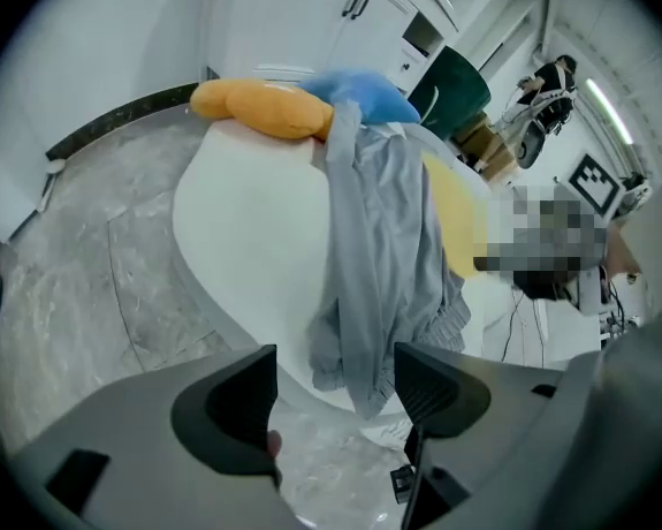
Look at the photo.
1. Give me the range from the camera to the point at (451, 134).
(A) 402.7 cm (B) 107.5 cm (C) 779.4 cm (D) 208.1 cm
B
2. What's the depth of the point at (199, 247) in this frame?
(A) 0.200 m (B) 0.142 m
B
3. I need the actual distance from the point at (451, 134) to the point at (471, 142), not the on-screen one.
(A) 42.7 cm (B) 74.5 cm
B
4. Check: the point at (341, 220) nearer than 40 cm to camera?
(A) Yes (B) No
A
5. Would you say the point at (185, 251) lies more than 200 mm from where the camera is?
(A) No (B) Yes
A
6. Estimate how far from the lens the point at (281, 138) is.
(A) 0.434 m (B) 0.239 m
B
